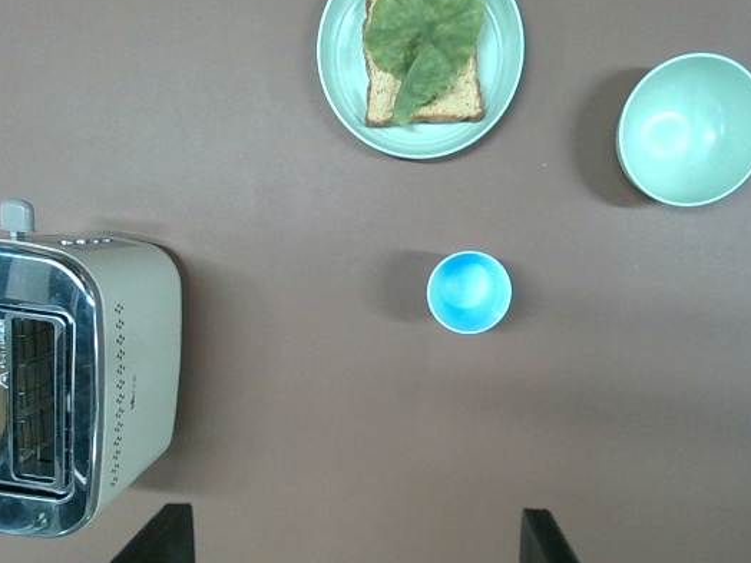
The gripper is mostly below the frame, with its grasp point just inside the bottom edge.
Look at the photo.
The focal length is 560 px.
**Question:** Relative move from jaws to the toaster, in centimeters? Leave out the unit. Count right and down and forward as positive.
**Answer:** (-23.5, -5.2, +27.0)

